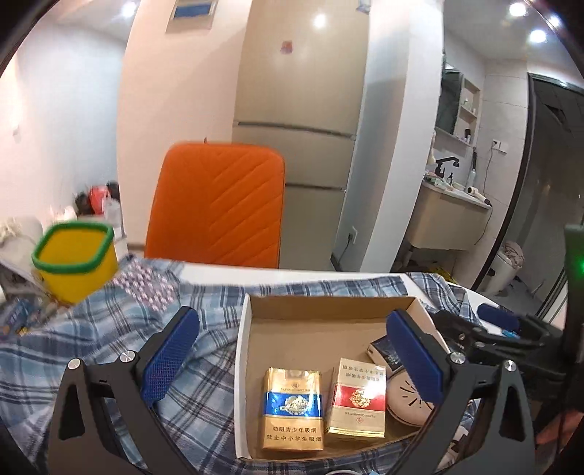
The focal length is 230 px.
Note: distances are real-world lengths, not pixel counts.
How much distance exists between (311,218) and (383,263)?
0.62 m

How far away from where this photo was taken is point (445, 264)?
1838mm

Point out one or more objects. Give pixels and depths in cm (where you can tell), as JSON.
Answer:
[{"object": "shirt", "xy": [110, 347]}, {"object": "tissue pack", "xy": [383, 353], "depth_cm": 22.0}, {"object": "orange chair", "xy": [219, 205], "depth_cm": 51.7}, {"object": "gold-and-blue pack", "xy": [294, 407], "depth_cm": 16.0}]

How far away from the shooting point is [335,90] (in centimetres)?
73.8

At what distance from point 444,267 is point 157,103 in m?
2.75

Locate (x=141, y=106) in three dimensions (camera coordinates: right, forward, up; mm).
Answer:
(-965, 1003, 884)

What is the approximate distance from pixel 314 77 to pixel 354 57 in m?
0.21

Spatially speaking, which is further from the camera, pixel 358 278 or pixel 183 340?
pixel 358 278

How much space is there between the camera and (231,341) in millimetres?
238

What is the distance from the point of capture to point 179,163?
497 mm

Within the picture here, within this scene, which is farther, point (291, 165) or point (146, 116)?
point (146, 116)

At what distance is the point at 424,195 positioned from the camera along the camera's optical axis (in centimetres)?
115.1

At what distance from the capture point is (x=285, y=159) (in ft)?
2.84

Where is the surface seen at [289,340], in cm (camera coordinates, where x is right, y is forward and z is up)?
(-0.2, 24.8, -11.3)

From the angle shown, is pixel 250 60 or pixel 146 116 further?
pixel 146 116

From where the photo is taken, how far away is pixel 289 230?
1030mm

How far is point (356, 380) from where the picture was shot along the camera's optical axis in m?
0.19

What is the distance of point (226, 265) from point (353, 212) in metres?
1.07
